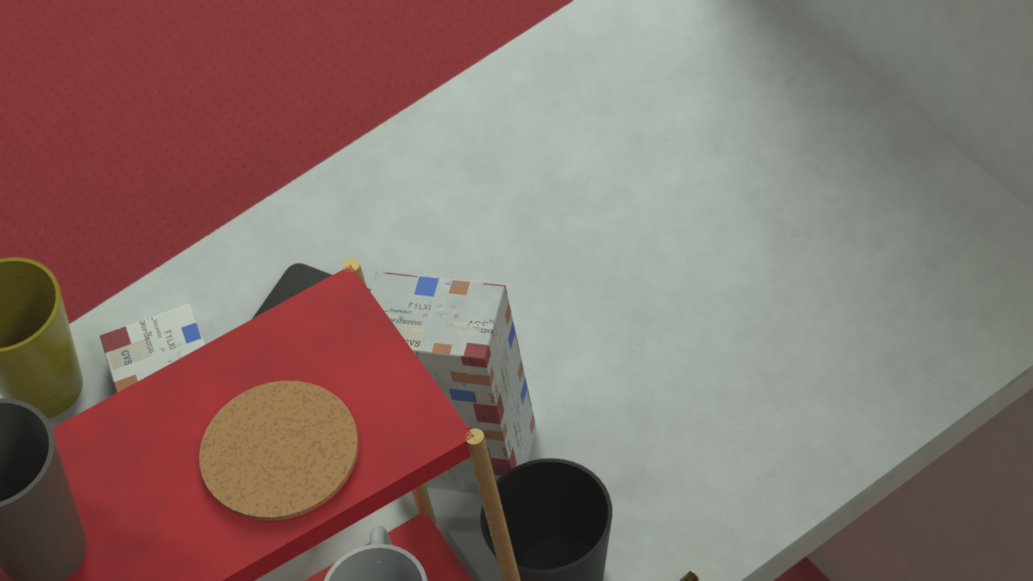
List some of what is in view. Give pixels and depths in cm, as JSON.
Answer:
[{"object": "coaster", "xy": [279, 450], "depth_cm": 142.8}]

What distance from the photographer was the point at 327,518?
1401 mm

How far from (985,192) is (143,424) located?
2.429 feet

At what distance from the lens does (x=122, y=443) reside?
57.09 inches

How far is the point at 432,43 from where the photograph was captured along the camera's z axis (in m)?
3.323

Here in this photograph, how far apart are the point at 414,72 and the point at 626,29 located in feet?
4.258

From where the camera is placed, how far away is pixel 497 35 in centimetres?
331.7

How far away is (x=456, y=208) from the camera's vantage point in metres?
1.932

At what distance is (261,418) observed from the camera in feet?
4.735

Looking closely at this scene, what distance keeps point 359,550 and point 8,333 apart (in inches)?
16.15

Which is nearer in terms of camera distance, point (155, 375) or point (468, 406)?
point (155, 375)

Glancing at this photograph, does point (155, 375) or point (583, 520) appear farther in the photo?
point (583, 520)

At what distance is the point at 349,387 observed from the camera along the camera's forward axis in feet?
4.768

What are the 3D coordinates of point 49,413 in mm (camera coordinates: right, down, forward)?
(-358, 94, 1855)

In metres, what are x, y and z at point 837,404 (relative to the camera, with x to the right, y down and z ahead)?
(0.236, 0.084, 1.780)

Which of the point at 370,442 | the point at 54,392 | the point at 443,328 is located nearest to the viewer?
the point at 370,442

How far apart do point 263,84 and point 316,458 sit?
1948 millimetres

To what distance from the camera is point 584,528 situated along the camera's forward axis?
1722 millimetres
